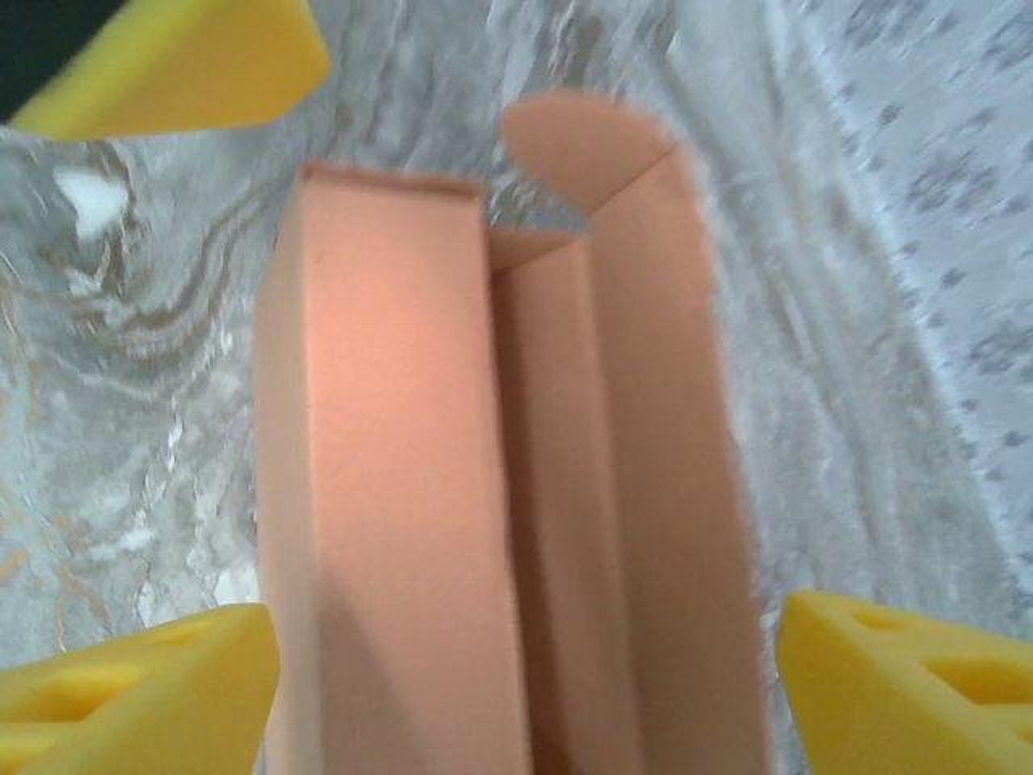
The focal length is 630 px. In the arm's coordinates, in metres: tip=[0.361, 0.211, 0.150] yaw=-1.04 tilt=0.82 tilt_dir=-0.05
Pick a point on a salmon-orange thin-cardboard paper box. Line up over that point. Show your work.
Salmon-orange thin-cardboard paper box: pixel (504, 557)
Spot straight below the gripper: (439, 606)
Error right in the picture ≈ 0.014 m
Error up in the picture ≈ 0.008 m
Picture right, in the arm's axes = (cos(yaw), sin(yaw)) = (cos(-1.04), sin(-1.04)) = (0.506, -0.862)
Picture up, in the arm's axes = (-sin(yaw), cos(yaw)) = (0.862, 0.506)
Move = error right × picture right + error up × picture up = 0.014 × (0.506, -0.862) + 0.008 × (0.862, 0.506) = (0.014, -0.008) m
Goal = tip + move = (0.361, 0.211) + (0.014, -0.008) = (0.375, 0.203) m
Distance to move = √(0.014² + (-0.008)²) = 0.016 m
Lined up before the move (within 0.02 m)? 0.016 < 0.02, so yes
